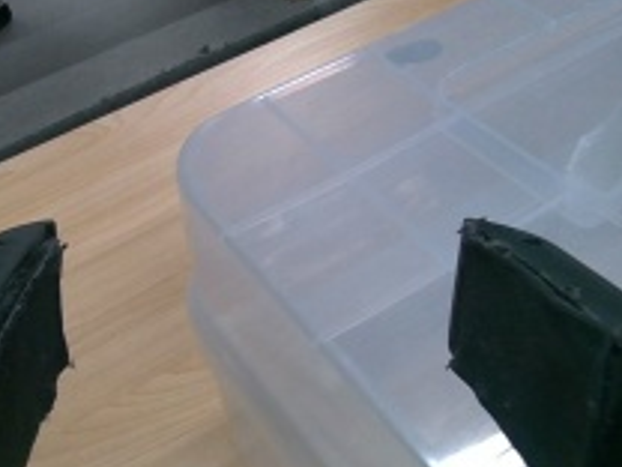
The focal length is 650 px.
- Please tell me the depth of the spot at pixel <252, 399> as seen from the camera.
- 0.228 meters
- Please tell me the depth of the spot at pixel <554, 34> as seen from the camera.
- 0.260 meters
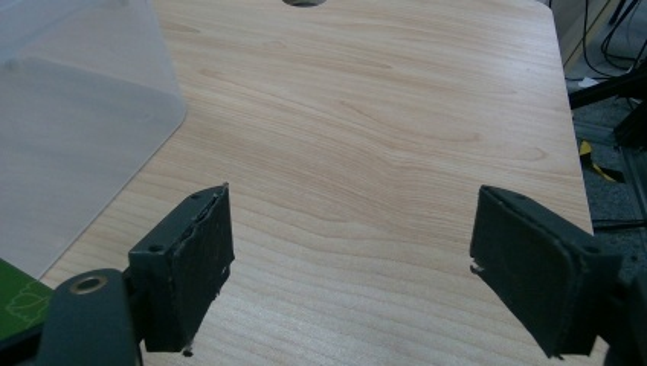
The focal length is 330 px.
- Please tell me the depth of the spot at pixel <612, 293> as seen from the camera.
- 0.063 meters
- Please tell me the depth of the spot at pixel <52, 278> as seen from the camera.
- 0.159 meters
